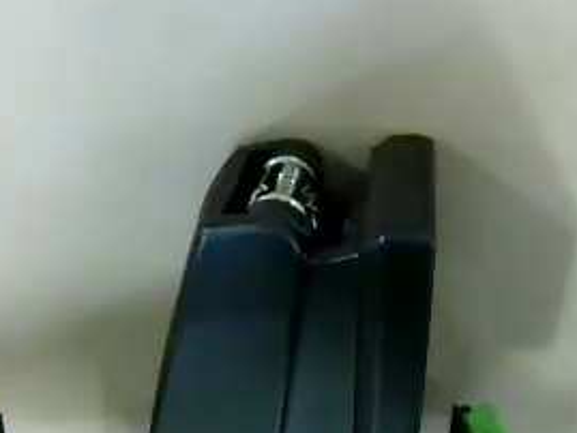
### what is distance of the black stapler near 292,391 to the camera
[centimeters] No need to be exact.
11 cm

### Can you tell how far the spot at 485,429 is from the camera (centimeters)? No need to be exact.
13 cm

### Between the spot at 485,429 and the black stapler near 292,391, how far is it (centimeters)? No need to be exact.
4 cm

